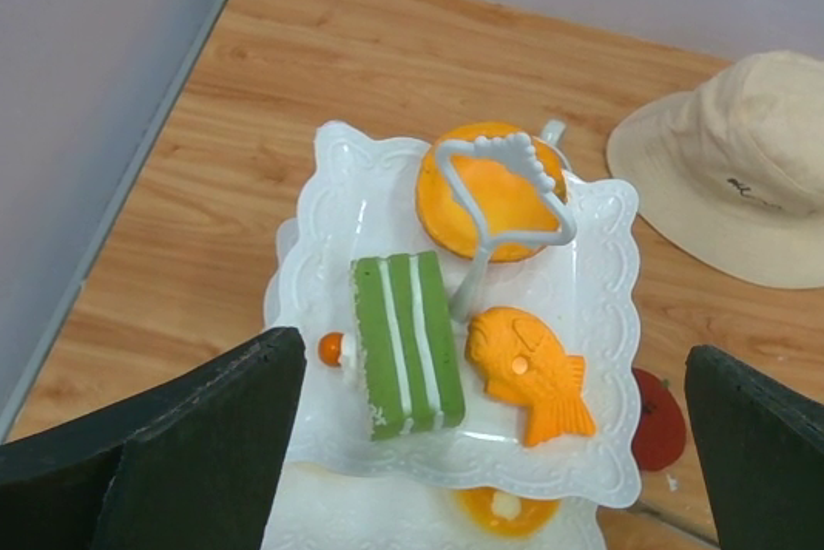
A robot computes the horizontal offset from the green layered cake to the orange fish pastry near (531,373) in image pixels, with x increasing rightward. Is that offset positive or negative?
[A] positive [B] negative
A
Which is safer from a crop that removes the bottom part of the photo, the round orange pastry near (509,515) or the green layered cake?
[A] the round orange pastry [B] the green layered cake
B
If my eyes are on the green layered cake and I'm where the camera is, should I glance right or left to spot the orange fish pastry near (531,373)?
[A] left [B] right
B
